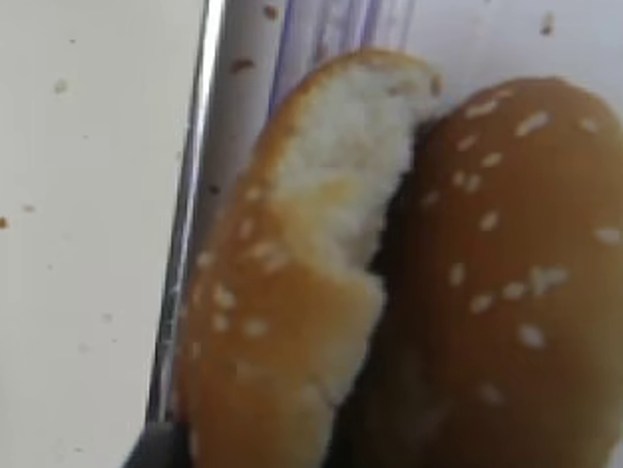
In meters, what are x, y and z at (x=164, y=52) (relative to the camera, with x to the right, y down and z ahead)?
(-0.028, -0.035, 0.185)

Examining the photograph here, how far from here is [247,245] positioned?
99 millimetres

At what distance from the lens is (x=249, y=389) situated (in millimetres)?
94

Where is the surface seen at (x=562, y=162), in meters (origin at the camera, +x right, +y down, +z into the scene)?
(0.028, -0.008, 0.113)

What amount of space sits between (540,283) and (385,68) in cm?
3.9

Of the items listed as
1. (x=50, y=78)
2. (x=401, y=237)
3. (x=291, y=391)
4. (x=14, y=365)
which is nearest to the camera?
(x=291, y=391)

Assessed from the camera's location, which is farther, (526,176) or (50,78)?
(50,78)

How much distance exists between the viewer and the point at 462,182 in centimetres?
12.0

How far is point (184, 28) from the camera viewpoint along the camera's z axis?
182 mm

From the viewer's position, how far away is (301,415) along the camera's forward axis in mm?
95

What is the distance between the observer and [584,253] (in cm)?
10.7

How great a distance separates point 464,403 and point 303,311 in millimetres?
25

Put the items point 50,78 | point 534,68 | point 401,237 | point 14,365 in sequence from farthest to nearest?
1. point 14,365
2. point 50,78
3. point 534,68
4. point 401,237

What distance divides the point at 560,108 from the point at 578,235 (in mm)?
21

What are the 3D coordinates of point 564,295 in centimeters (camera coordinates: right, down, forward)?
(2.7, 0.7, 10.5)

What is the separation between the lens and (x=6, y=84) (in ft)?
0.638

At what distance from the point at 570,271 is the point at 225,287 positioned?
37 millimetres

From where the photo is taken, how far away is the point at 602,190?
110 millimetres

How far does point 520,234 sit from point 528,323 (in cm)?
1.0

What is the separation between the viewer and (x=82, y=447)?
8.61 inches

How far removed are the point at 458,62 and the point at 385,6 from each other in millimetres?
16

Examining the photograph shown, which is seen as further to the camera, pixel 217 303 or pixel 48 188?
pixel 48 188

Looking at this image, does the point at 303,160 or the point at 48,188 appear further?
the point at 48,188
